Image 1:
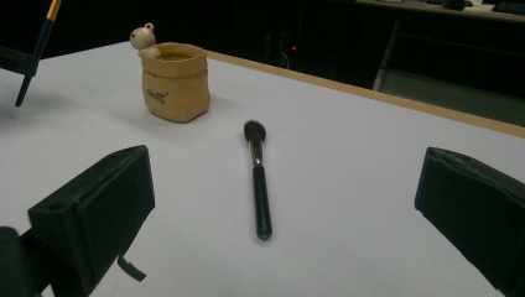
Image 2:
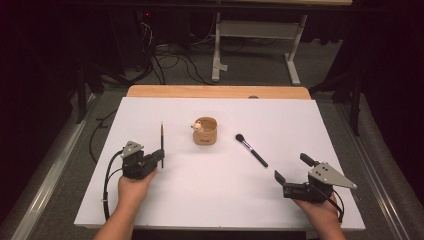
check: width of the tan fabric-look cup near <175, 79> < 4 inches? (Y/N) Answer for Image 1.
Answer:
Y
